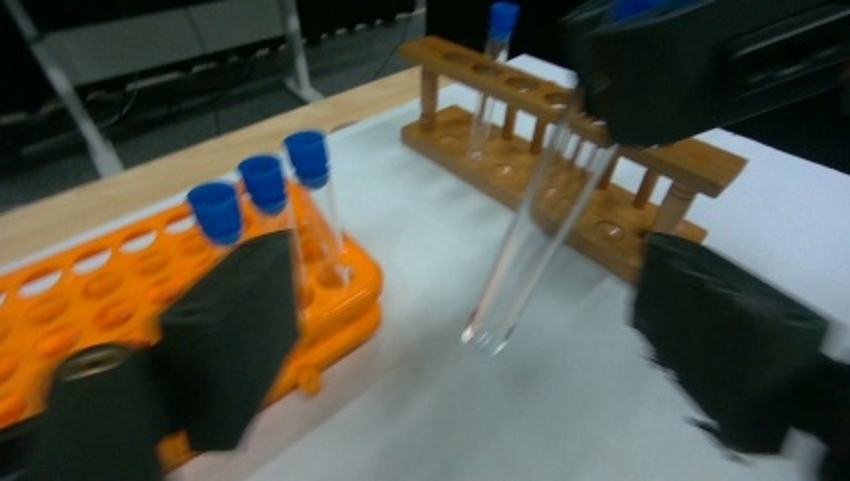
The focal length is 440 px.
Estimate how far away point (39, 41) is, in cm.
119.0
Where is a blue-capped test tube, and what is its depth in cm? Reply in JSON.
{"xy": [305, 145], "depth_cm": 16.5}
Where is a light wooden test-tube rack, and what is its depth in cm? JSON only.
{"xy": [700, 167], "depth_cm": 21.8}
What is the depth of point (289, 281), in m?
0.088
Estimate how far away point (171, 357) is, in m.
0.064
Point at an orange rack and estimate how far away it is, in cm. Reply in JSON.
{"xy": [87, 297], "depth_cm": 20.4}
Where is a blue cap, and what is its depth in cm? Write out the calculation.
Position in the image: (213, 199)
Endpoints: (199, 223), (236, 204)
Size in pixels = √((236 − 199)² + (223 − 204)²) = 42 px
Physical size ≈ 1.4 cm
Distance from the camera = focal length × physical size / size in pixels = 440 × 1.4 / 42 = 14.7 cm
